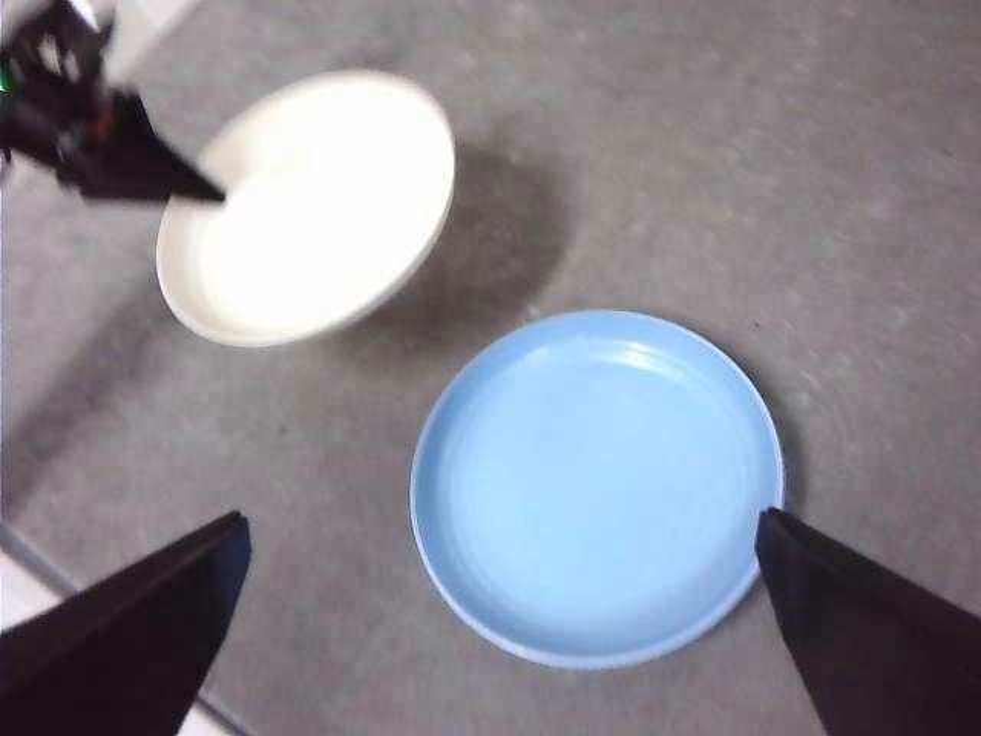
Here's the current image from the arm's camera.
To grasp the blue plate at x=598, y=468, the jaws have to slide right.
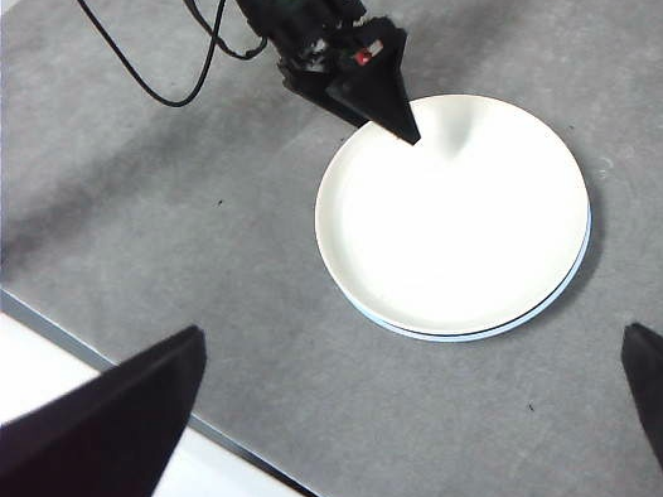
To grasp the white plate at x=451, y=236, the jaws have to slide right.
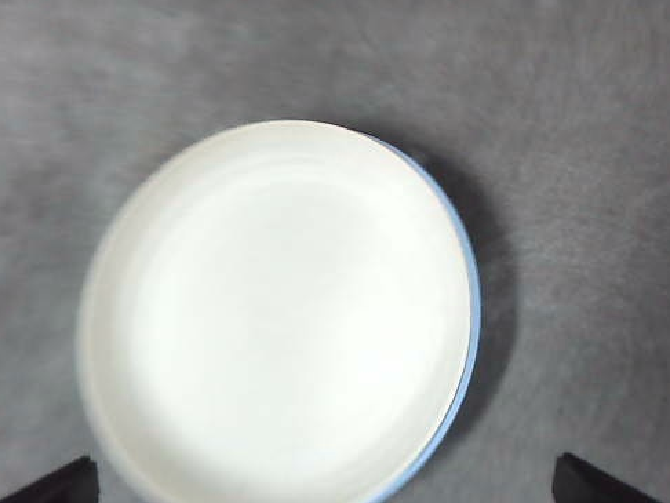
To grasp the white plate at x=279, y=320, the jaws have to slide left.
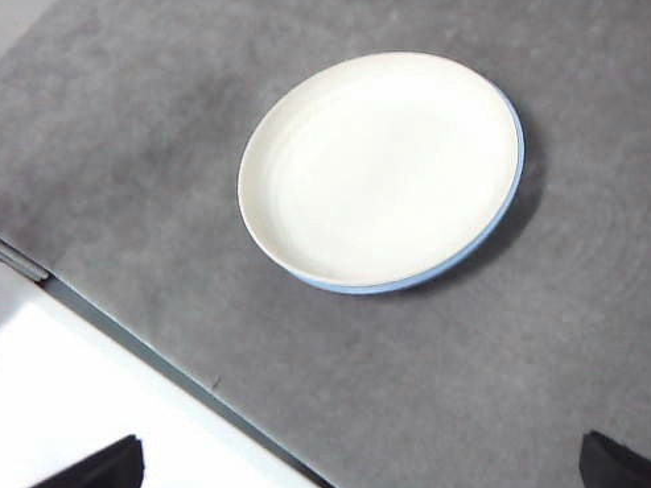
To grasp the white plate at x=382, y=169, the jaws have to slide right.
